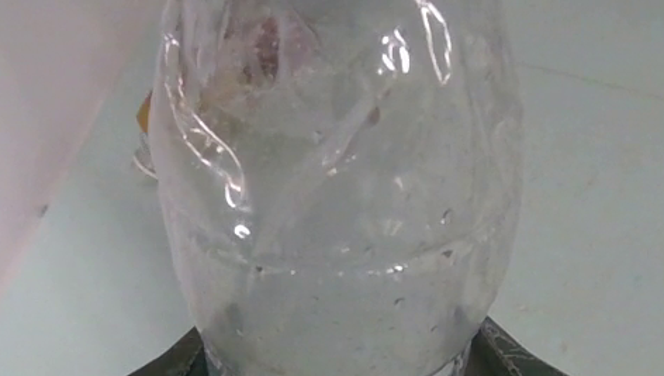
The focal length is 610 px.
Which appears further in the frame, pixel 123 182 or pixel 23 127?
pixel 23 127

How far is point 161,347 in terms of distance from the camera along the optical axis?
47.9cm

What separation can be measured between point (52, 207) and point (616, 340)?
585 mm

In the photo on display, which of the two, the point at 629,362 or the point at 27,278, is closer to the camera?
the point at 629,362

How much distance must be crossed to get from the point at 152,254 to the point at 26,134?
0.234 m

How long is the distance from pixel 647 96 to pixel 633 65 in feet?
0.070

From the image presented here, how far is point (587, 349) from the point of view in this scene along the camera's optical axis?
0.935 ft

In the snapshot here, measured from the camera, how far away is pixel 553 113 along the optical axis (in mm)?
341

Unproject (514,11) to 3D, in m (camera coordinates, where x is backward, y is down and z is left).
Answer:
(-0.382, -0.109, -0.114)

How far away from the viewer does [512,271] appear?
32.3cm

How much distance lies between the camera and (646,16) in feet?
1.075

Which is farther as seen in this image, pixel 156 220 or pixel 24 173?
pixel 24 173

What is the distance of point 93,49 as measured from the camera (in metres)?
0.662

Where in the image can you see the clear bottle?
(339,161)

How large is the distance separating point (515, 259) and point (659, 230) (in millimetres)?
73

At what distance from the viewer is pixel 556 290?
0.305 m

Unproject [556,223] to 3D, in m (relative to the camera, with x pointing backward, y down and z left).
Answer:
(-0.318, 0.019, -0.120)

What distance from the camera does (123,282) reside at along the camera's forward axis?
0.540m
